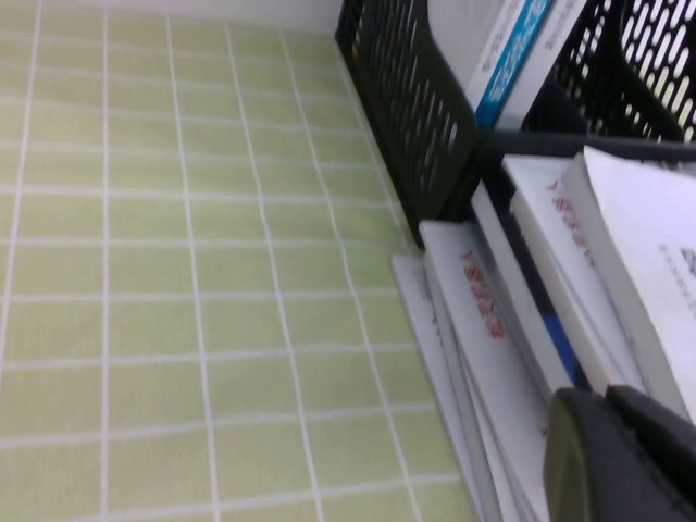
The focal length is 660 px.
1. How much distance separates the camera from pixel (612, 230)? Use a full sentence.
Judging by eye, pixel (612, 230) is 36.2 cm from the camera.
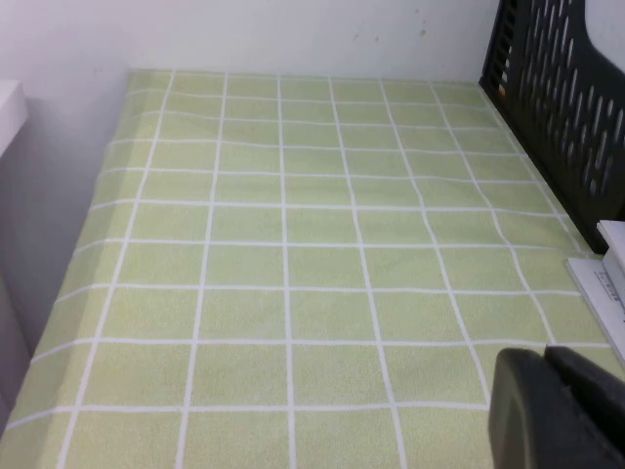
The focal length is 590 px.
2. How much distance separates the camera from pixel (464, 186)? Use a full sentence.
Judging by eye, pixel (464, 186) is 45.4 cm from the camera.
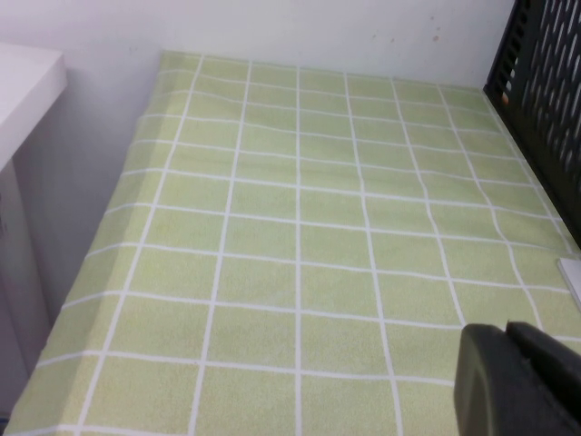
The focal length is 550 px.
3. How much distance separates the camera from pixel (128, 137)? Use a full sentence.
Judging by eye, pixel (128, 137) is 64.0 cm from the camera.
